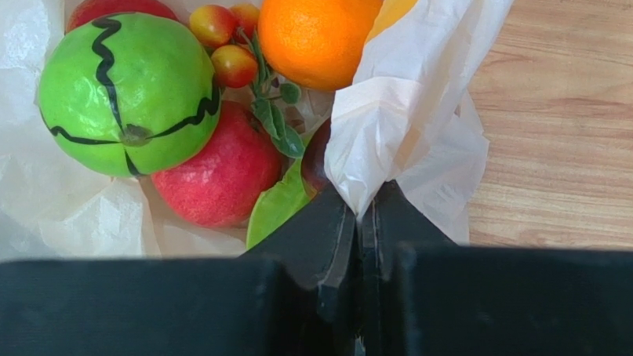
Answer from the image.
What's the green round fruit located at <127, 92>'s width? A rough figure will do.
roughly 78 millimeters

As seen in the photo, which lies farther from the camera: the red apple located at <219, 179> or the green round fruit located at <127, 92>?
The red apple sits farther back.

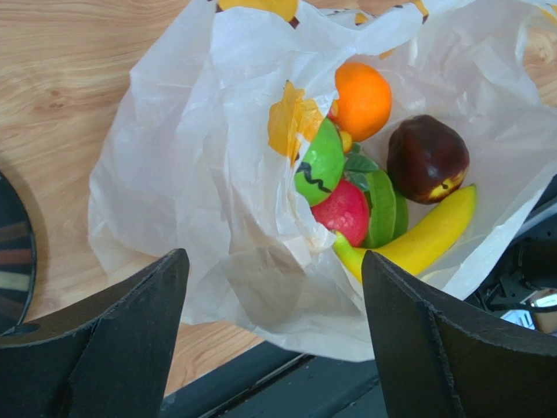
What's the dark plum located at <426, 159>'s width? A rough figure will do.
roughly 78 millimeters

